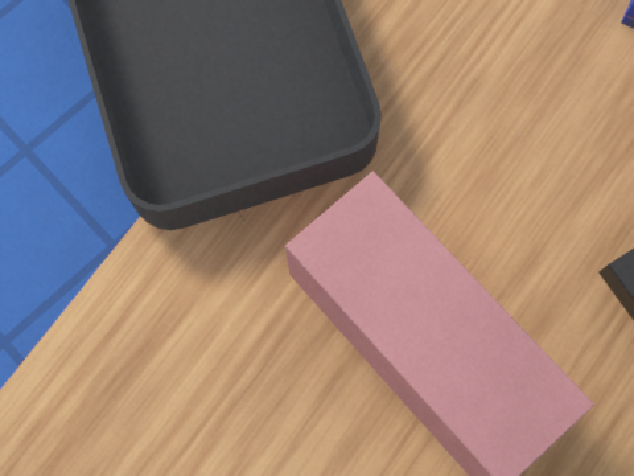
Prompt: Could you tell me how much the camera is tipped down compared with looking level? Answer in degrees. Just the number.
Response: 75

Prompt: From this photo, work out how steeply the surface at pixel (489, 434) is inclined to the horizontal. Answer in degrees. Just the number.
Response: 0

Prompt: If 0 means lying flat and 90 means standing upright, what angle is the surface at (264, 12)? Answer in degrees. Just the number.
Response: 0

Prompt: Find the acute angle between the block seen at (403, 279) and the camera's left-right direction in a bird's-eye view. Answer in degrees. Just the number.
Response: 49

